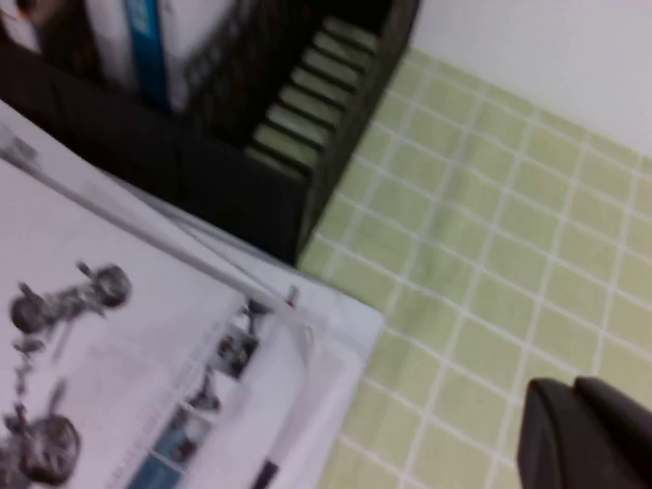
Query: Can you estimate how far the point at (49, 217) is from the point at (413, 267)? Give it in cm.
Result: 24.7 centimetres
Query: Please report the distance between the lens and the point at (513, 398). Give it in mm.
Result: 417 millimetres
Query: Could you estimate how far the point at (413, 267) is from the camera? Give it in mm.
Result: 455 millimetres
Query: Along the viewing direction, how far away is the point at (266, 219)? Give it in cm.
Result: 38.6 centimetres
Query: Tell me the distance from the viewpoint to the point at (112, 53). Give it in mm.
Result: 385 millimetres
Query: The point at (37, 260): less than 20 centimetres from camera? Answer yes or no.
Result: No
